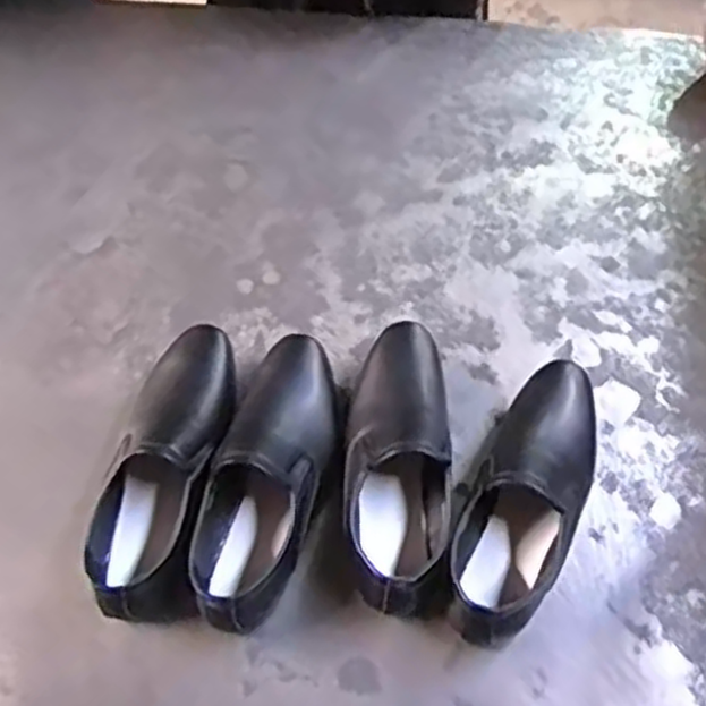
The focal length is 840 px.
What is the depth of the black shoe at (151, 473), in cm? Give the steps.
Opposite edges: (186, 329), (132, 622)
Actual span across the line of sight ≈ 27.7 cm
Span in pixels = √((186 - 132)² + (622 - 329)²) = 298 px
Depth = focal length × actual span / span in pixels = 840 × 27.7 / 298 = 78.1 cm
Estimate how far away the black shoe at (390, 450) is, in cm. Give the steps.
Opposite edges: (396, 322), (396, 615)
Actual span across the line of sight ≈ 27.8 cm
Span in pixels = 615 - 322 = 293 px
Depth = focal length × actual span / span in pixels = 840 × 27.8 / 293 = 79.7 cm
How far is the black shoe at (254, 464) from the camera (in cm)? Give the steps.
Opposite edges: (319, 343), (211, 624)
Actual span across the line of sight ≈ 28.1 cm
Span in pixels = √((319 - 211)² + (624 - 343)²) = 301 px
Depth = focal length × actual span / span in pixels = 840 × 28.1 / 301 = 78.4 cm
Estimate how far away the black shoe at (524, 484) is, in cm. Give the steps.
Opposite edges: (578, 366), (472, 643)
Actual span across the line of sight ≈ 27.4 cm
Span in pixels = √((578 - 472)² + (643 - 366)²) = 297 px
Depth = focal length × actual span / span in pixels = 840 × 27.4 / 297 = 77.5 cm
